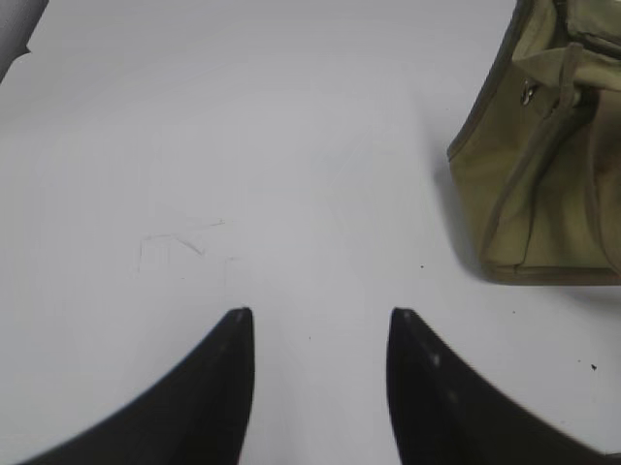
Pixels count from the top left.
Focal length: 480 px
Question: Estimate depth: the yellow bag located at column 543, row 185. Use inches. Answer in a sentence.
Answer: The camera is 15 inches from the yellow bag located at column 543, row 185.

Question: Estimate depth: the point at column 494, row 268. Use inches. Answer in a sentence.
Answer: The camera is 16 inches from the point at column 494, row 268.

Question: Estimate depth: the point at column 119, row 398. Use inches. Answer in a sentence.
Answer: The camera is 14 inches from the point at column 119, row 398.

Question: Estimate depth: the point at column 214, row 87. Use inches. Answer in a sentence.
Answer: The camera is 24 inches from the point at column 214, row 87.

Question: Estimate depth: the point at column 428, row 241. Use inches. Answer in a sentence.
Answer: The camera is 18 inches from the point at column 428, row 241.

